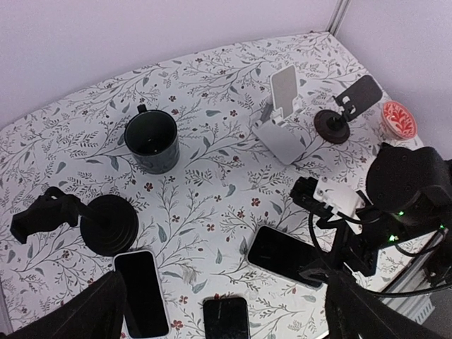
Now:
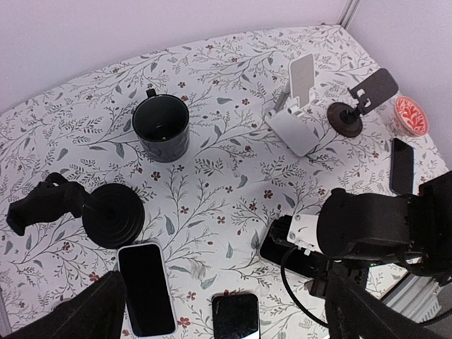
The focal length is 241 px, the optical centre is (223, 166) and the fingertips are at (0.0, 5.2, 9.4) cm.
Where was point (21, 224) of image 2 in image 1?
[24, 234]
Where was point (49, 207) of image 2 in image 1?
[48, 218]
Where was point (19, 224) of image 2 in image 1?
[22, 234]
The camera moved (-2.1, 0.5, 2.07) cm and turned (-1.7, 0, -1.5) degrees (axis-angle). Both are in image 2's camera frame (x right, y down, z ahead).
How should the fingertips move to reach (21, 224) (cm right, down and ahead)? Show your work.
In image 1: (24, 234)
Lens distortion: too large to triangulate
Depth ≈ 16.3 cm
Right of the camera ≈ -18.6 cm
Down from the camera ≈ 5.4 cm
From the fingertips = (right, down, depth) − fingertips = (-18.6, 5.4, 16.3) − (0.0, 5.2, 9.4) = (-18.6, 0.2, 6.9) cm
Would closing now pinch that exact spot? no
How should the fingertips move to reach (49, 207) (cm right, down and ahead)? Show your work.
In image 1: (48, 218)
Lens distortion: too large to triangulate
Depth ≈ 17.0 cm
Right of the camera ≈ -15.2 cm
Down from the camera ≈ 3.6 cm
From the fingertips = (right, down, depth) − fingertips = (-15.2, 3.6, 17.0) − (0.0, 5.2, 9.4) = (-15.2, -1.6, 7.6) cm
Would closing now pinch that exact spot? no
